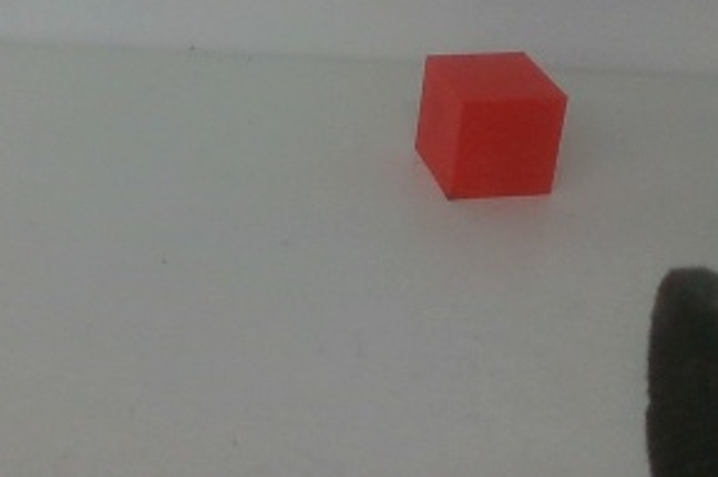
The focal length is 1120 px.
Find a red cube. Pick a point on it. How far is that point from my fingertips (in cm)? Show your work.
Where the fingertips would meet: at (304, 368), depth ~ 11.9 cm
Red cube: at (493, 115), depth ~ 51.1 cm
Forward = object depth - fingertip depth = 51.1 - 11.9 = 39.2 cm
Right of the fingertips ~ 9.9 cm
Down from the fingertips ~ -1.3 cm
Total distance = sqrt(forward**2 + right**2 + down**2) = sqrt(39.2**2 + 9.9**2 + (-1.3)**2) = 40.5 cm
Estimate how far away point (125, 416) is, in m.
0.387
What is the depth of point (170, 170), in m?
0.542
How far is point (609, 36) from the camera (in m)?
0.672
